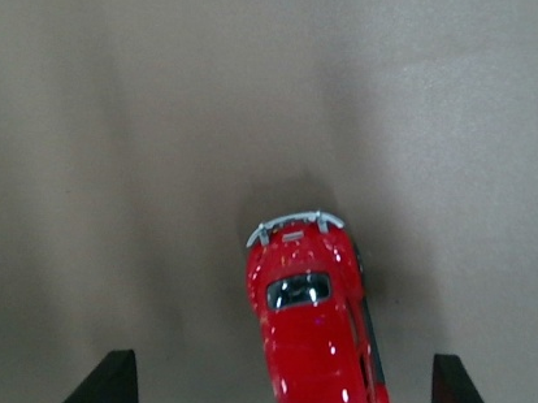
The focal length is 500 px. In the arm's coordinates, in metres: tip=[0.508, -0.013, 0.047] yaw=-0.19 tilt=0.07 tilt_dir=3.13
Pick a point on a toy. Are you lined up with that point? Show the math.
Toy: at (307, 298)
Spot straight below the gripper: (292, 357)
Error right in the picture ≈ 0.005 m
Error up in the picture ≈ 0.019 m
Picture right, in the arm's axes = (cos(yaw), sin(yaw)) = (cos(-0.19), sin(-0.19)) = (0.982, -0.189)
Picture up, in the arm's axes = (-sin(yaw), cos(yaw)) = (0.189, 0.982)
Move = error right × picture right + error up × picture up = 0.005 × (0.982, -0.189) + 0.019 × (0.189, 0.982) = (0.009, 0.018) m
Target = tip + move = (0.508, -0.013) + (0.009, 0.018) = (0.517, 0.005) m
Length of the move = √(0.009² + 0.018²) = 0.02012 m
Lined up (within 0.02 m)? 0.02012 ≥ 0.02, so no
